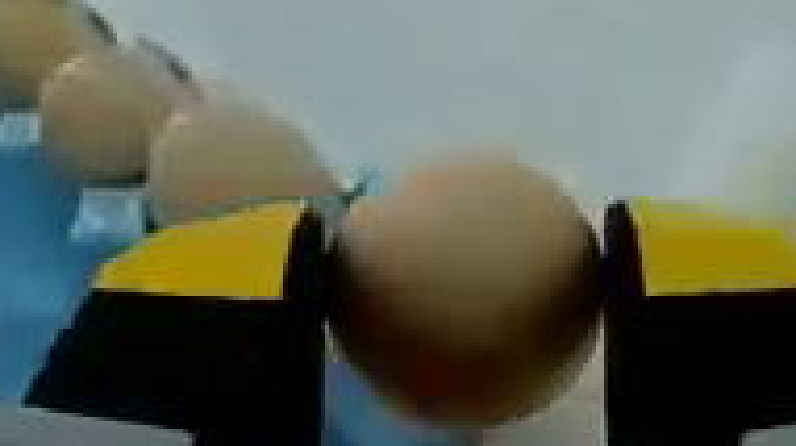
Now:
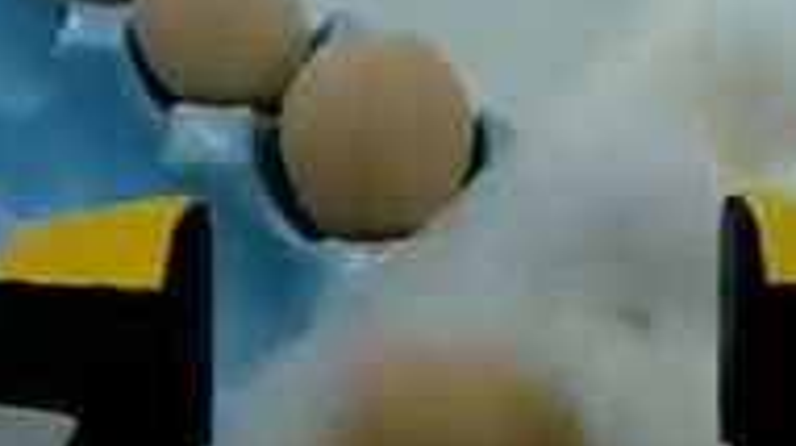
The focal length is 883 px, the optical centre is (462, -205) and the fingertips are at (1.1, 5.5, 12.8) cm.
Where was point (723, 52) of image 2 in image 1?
out of view
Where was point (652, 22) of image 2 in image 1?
[713, 128]
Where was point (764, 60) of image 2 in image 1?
out of view
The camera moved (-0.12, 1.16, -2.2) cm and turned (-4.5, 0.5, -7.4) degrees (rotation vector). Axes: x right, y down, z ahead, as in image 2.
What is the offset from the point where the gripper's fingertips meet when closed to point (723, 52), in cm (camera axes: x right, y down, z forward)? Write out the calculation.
Match in image 1: out of view, so can't triangulate
Depth by eye ≈ 19.5 cm
Right of the camera ≈ 6.1 cm
Down from the camera ≈ 6.0 cm
From the fingertips = (right, down, depth) − fingertips = (6.1, 6.0, 19.5) − (1.1, 5.5, 12.8) = (5.0, 0.5, 6.7) cm
Between the fingers? no
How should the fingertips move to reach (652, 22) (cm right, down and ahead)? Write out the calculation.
Match in image 1: (713, 128)
Lens distortion: too large to triangulate
Depth by eye ≈ 20.5 cm
Right of the camera ≈ 4.6 cm
Down from the camera ≈ 5.5 cm
From the fingertips = (right, down, depth) − fingertips = (4.6, 5.5, 20.5) − (1.1, 5.5, 12.8) = (3.5, 0.0, 7.7) cm
Between the fingers? no
